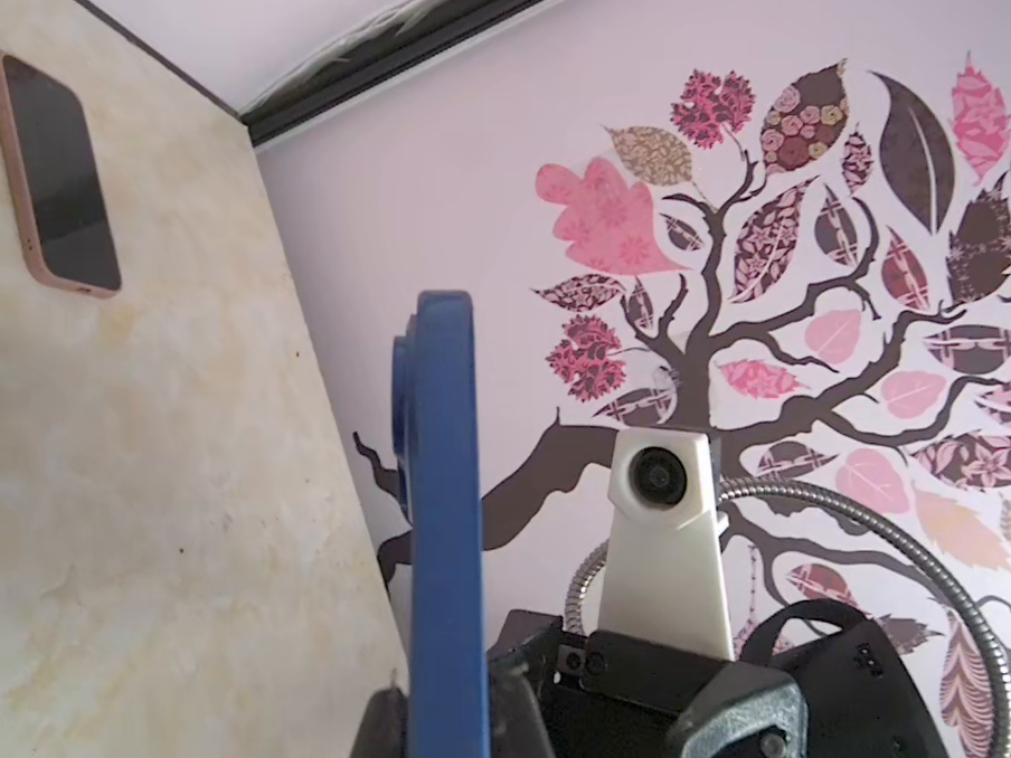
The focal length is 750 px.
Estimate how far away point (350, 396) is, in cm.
86.6
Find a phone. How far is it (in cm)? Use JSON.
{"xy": [63, 221], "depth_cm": 47.1}
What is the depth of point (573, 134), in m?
0.845
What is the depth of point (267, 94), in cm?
91.5
